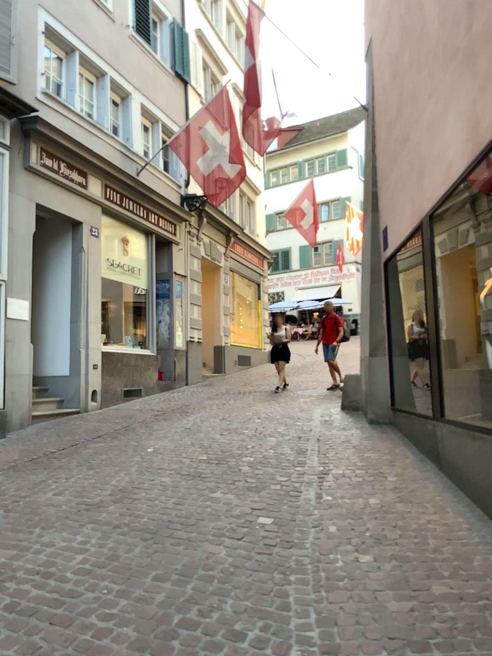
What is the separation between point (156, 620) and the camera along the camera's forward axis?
241 cm

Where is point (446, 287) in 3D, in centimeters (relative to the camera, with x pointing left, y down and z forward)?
(-174, -29, 471)

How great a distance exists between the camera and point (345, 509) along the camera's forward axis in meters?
3.76

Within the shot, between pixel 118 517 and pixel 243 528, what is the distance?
0.84m

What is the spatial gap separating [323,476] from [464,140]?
2835 millimetres

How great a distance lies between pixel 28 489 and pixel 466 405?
350cm

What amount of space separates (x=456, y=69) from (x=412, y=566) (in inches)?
132

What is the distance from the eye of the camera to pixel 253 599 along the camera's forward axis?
2598mm

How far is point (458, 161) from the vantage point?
398 centimetres

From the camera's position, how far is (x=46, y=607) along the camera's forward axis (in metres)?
2.46

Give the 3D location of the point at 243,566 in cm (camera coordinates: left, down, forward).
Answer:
(1, 133, 293)

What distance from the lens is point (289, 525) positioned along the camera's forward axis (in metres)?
3.51

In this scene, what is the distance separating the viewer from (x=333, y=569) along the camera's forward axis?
2902mm

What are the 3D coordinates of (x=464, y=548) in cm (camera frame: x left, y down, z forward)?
(-125, 130, 310)

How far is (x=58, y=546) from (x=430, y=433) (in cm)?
323

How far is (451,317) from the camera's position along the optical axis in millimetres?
4695

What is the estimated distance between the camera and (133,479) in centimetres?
443
